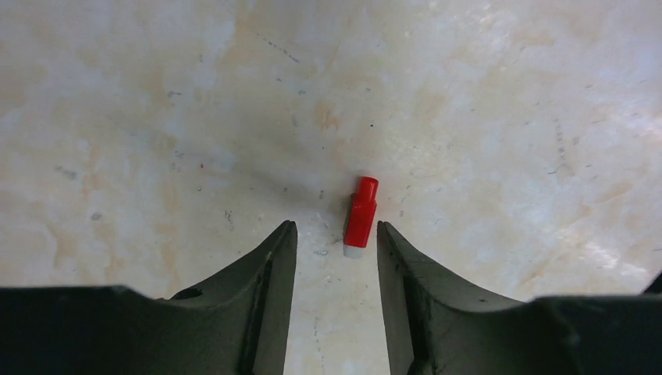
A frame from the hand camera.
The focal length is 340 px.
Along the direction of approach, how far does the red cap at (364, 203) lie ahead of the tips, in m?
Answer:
around 0.019 m
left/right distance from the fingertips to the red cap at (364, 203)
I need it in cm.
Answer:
right 1.3 cm
